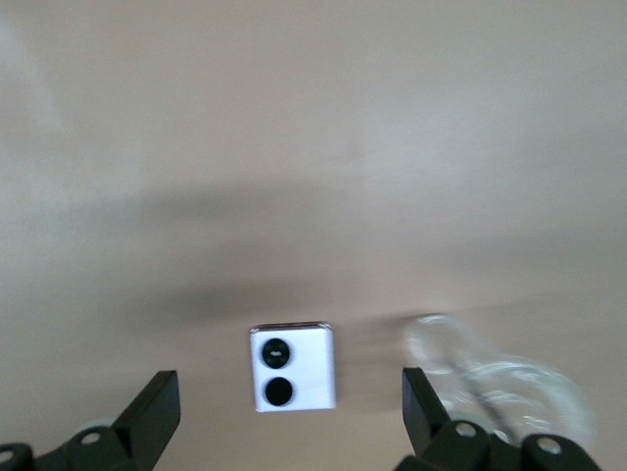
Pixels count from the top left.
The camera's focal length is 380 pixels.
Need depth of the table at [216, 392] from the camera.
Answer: Approx. 38.6 cm
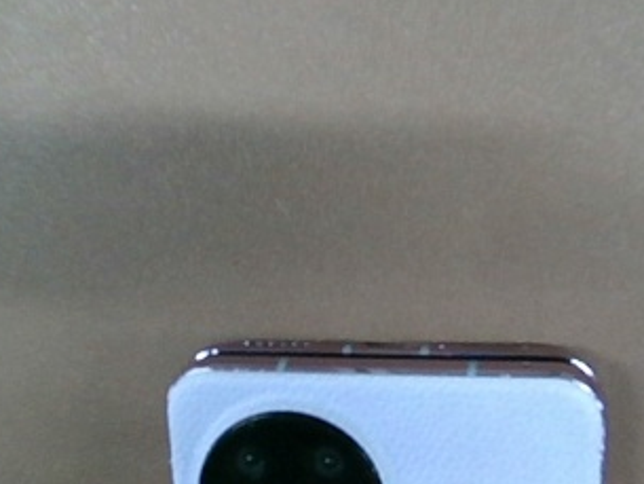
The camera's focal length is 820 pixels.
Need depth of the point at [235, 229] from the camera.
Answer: Approx. 14.7 cm
